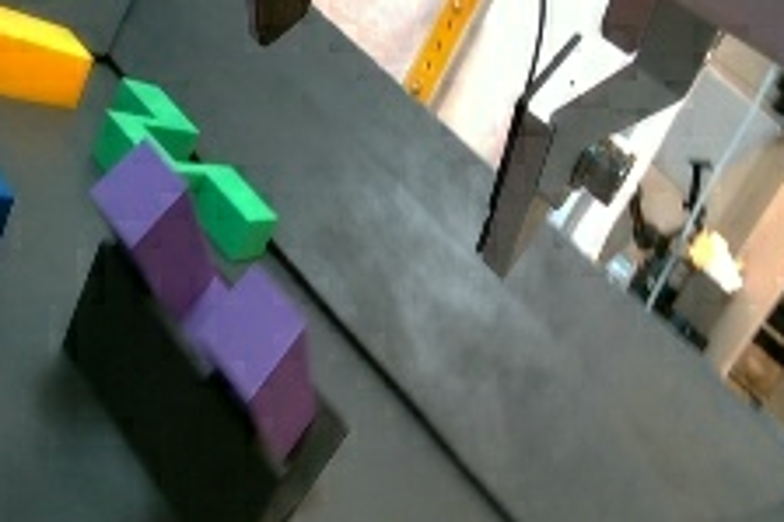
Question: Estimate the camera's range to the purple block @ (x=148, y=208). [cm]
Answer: 22.7 cm

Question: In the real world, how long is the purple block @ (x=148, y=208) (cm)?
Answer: 6.6 cm

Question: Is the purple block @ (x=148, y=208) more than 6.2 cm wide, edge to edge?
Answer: no

